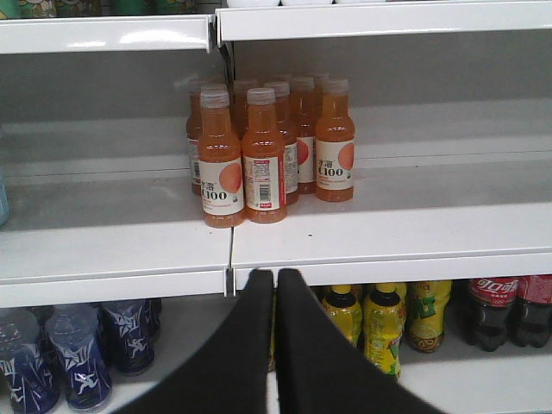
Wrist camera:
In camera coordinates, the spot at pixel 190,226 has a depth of 0.653 metres.
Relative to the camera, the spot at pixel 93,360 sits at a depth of 0.680 metres.
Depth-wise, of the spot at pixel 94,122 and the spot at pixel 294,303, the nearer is the spot at pixel 294,303.
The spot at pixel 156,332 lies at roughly 0.848 metres from the camera.
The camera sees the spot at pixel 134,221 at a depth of 0.675 metres.
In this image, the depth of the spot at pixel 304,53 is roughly 0.789 metres.
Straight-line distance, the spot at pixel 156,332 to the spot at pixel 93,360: 0.177 metres.
